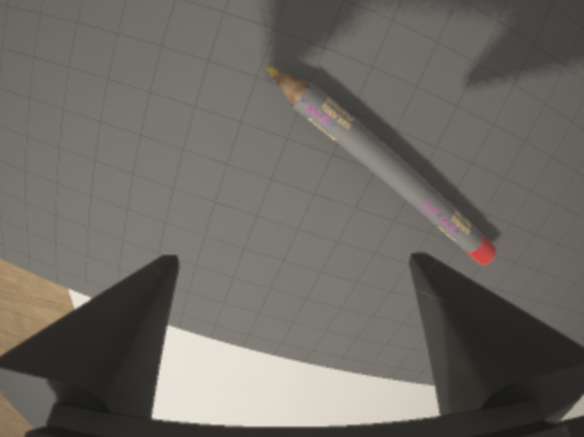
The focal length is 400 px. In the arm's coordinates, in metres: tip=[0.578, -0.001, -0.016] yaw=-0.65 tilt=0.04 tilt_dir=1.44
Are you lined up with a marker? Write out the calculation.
Marker: at (383, 163)
Spot straight below the gripper: (296, 166)
Offset right in the picture ≈ 0.035 m
Offset up in the picture ≈ 0.007 m
Picture right, in the arm's axes = (cos(yaw), sin(yaw)) = (cos(-0.65), sin(-0.65)) = (0.796, -0.605)
Picture up, in the arm's axes = (-sin(yaw), cos(yaw)) = (0.605, 0.796)
Move = offset right * picture right + offset up * picture up = 0.035 * (0.796, -0.605) + 0.007 * (0.605, 0.796) = (0.032, -0.016) m
New position = tip + move = (0.578, -0.001) + (0.032, -0.016) = (0.610, -0.017) m
Length of the move = sqrt(0.032^2 + (-0.016)^2) = 0.036 m
Lined up (within 0.02 m)? 0.036 >= 0.02, so no
